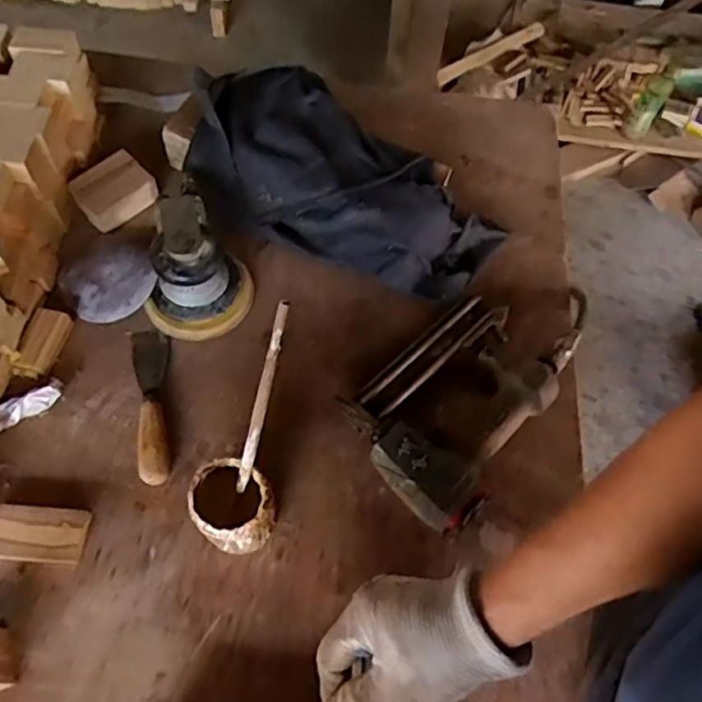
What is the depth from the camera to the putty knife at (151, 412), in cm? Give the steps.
Edge pixels: (151, 330), (151, 486)
True size across the line of sight ≈ 15.6 cm
Apparent size = 486 - 330 = 156 px
Focal length ≈ 630 px
Depth = focal length · true size / apparent size = 630 · 15.6 / 156 = 63.0 cm
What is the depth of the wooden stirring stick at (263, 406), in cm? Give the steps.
Edge pixels: (285, 300), (240, 493)
True size across the line of sight ≈ 15.7 cm
Apparent size = √((285 - 240)² + (493 - 300)²) = 198 px
Depth = focal length · true size / apparent size = 630 · 15.7 / 198 = 50.0 cm
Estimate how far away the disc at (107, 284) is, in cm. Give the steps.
Edge pixels: (75, 313), (147, 249)
True size across the line of sight ≈ 10.5 cm
Apparent size = √((147 - 75)² + (313 - 249)²) = 96 px
Depth = focal length · true size / apparent size = 630 · 10.5 / 96 = 68.9 cm
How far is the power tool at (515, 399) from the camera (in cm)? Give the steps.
Edge pixels: (374, 466), (586, 295)
True size across the line of sight ≈ 27.8 cm
Apparent size = √((586 - 374)² + (466 - 295)²) = 272 px
Depth = focal length · true size / apparent size = 630 · 27.8 / 272 = 64.4 cm
